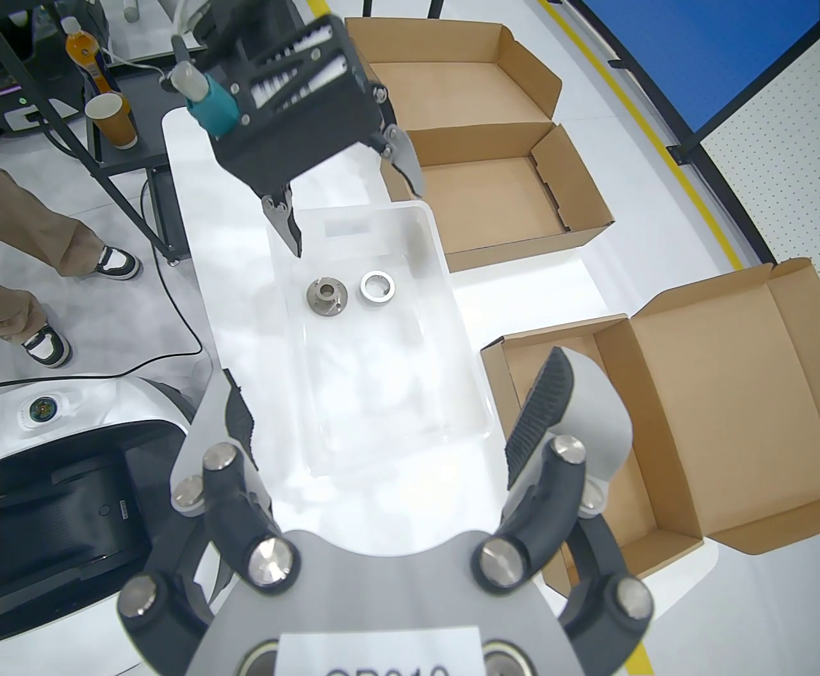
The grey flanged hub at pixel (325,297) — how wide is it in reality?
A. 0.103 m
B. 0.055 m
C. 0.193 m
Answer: B
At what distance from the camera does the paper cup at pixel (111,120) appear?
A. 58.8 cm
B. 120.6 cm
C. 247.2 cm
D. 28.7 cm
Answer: A
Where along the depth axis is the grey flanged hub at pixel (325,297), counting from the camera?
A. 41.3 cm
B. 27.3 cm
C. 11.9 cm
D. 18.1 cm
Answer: A
